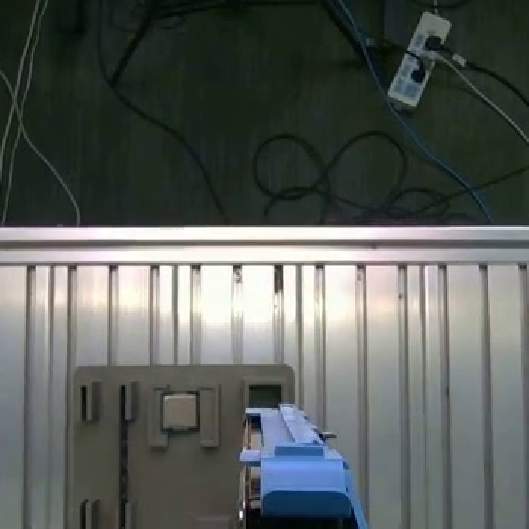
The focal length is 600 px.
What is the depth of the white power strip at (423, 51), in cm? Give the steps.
True size ≈ 23.7 cm
Opposite edges: (400, 104), (438, 17)
Apparent size = √((438 - 400)² + (104 - 17)²) = 95 px
Distance = focal length · true size / apparent size = 600 · 23.7 / 95 = 149.7 cm
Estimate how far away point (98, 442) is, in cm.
56.2
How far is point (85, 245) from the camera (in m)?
0.58
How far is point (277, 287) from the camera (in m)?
0.58
